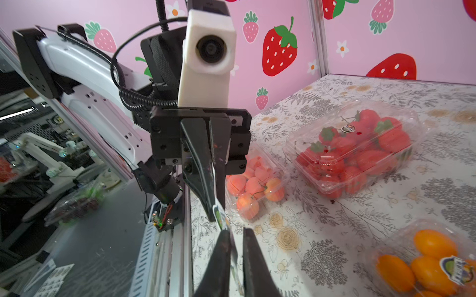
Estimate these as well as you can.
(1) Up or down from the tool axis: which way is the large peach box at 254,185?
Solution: down
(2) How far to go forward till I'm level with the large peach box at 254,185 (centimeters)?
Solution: 21.1 centimeters
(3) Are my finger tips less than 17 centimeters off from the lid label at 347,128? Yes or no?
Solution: no
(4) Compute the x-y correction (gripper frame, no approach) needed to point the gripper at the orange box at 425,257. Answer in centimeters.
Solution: right by 21.1 centimeters / down by 9.9 centimeters
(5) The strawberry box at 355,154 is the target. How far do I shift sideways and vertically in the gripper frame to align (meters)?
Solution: right by 0.211 meters / down by 0.057 meters
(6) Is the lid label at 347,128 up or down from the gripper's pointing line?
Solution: down
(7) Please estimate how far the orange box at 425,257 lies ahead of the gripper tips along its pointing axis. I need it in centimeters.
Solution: 5.3 centimeters
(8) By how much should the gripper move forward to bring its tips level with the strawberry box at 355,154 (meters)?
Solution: 0.196 meters
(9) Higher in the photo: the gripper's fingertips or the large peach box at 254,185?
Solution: the large peach box at 254,185
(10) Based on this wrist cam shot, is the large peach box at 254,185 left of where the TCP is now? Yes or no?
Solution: no
